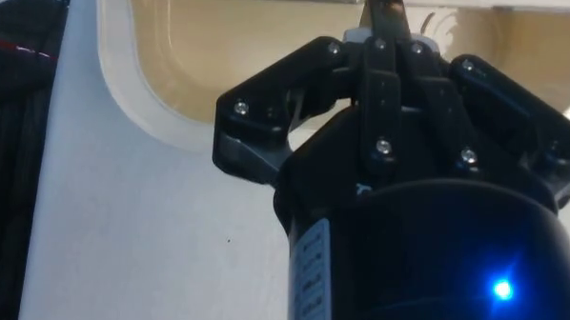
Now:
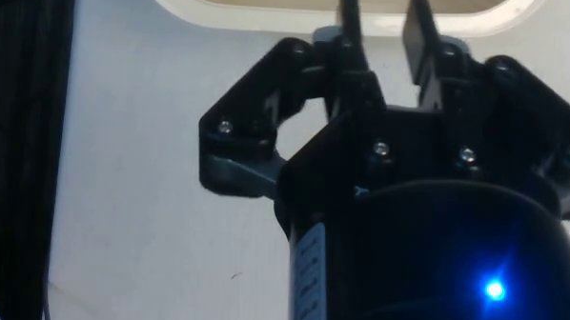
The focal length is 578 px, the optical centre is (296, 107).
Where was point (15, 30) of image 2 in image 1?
out of view
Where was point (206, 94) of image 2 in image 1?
[194, 222]
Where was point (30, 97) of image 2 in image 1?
[10, 209]
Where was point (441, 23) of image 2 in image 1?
hidden
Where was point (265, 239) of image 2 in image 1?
out of view
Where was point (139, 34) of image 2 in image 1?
[118, 152]
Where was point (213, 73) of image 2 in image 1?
[203, 197]
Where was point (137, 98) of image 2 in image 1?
[112, 227]
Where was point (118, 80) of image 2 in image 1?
[91, 206]
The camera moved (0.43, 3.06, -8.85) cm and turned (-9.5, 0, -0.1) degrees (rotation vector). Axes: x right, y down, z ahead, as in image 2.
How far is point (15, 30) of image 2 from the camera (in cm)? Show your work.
Same point in image 1: out of view, so can't triangulate
Estimated depth ≈ 130.0 cm
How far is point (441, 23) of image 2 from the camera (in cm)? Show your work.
Same point in image 1: hidden, so can't triangulate
Estimated depth ≈ 48.3 cm
